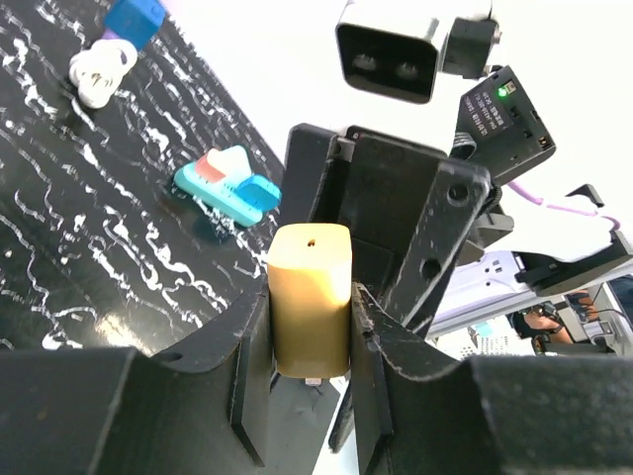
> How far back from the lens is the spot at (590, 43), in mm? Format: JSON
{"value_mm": 612}
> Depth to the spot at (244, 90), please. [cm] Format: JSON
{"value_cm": 83.6}
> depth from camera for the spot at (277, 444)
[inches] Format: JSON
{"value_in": 20.1}
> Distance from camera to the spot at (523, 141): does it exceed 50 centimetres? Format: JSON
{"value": false}
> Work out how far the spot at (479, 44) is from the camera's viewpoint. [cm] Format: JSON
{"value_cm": 14.1}
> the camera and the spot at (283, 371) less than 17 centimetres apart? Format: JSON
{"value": true}
